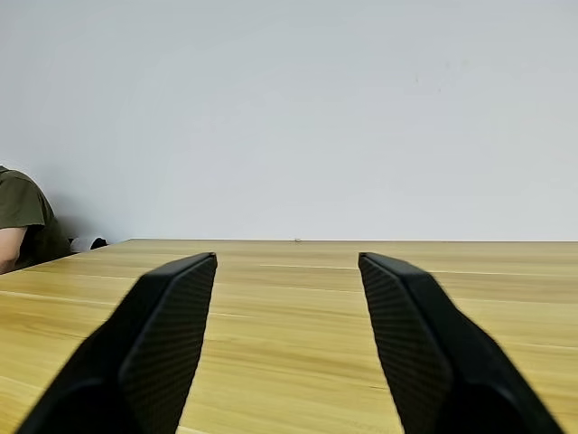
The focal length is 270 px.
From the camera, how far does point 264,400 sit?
0.862 feet

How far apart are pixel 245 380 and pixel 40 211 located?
894mm

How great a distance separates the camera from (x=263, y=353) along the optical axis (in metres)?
0.331

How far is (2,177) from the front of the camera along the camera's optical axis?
776mm

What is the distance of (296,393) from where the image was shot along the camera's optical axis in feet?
0.877

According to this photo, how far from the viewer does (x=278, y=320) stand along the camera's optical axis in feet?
1.306

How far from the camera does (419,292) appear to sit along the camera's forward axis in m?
0.067

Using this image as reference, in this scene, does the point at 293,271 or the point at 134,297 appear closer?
the point at 134,297

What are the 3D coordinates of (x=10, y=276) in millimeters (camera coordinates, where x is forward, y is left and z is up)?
(722, 747, -108)

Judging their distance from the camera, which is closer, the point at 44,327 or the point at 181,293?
the point at 181,293

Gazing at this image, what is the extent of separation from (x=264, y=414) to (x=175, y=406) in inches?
8.28

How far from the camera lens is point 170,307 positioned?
0.068 meters

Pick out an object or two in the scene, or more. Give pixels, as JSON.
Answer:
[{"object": "plain white wall", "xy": [289, 108]}]

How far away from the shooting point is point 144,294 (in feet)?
0.216

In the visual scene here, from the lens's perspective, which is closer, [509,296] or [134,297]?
[134,297]

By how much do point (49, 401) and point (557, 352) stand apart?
16.40 inches

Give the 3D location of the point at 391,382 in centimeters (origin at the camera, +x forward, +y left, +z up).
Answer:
(7.7, -2.8, -4.1)

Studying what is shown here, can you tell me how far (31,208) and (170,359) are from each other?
1033 mm
